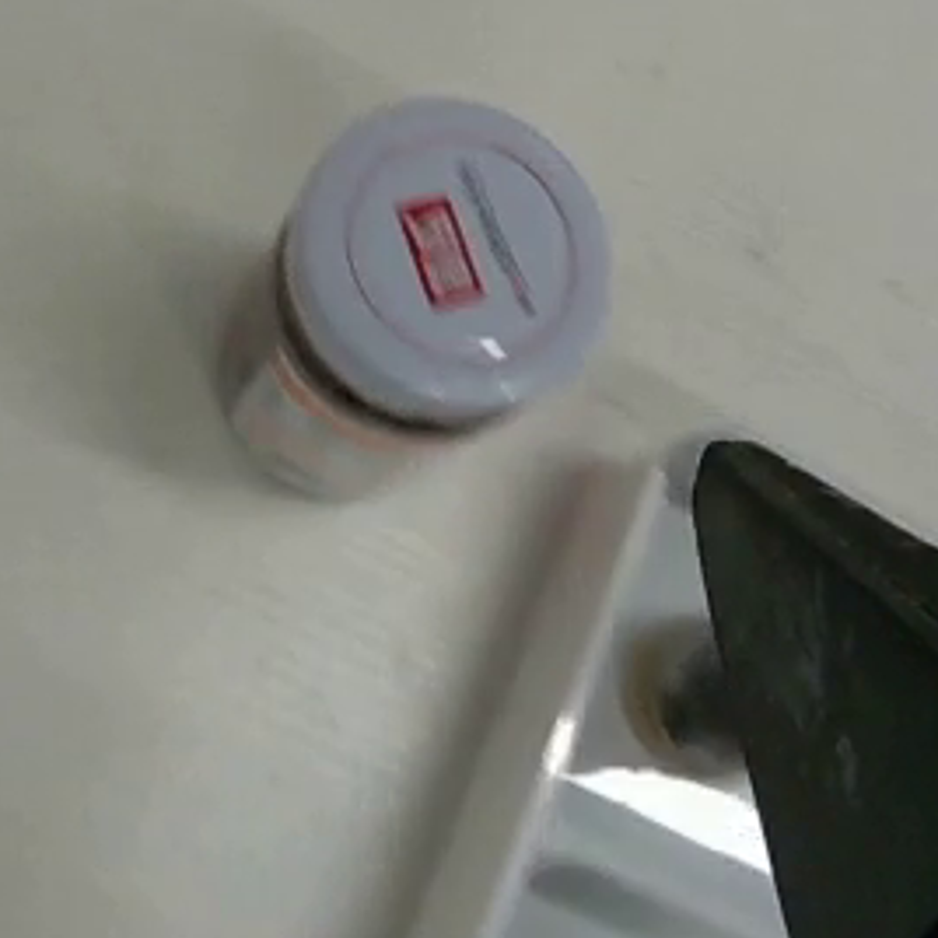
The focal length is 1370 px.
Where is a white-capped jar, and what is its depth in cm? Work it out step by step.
Pixel: (432, 285)
Endpoints: (328, 154), (476, 429)
Size in pixels = √((476 - 328)² + (429 - 154)²) = 312 px
Actual size ≈ 5.7 cm
Depth = focal length × actual size / size in pixels = 1370 × 5.7 / 312 = 25.0 cm
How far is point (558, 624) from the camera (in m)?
0.320
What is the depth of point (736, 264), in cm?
37.9
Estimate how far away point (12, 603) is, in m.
0.303
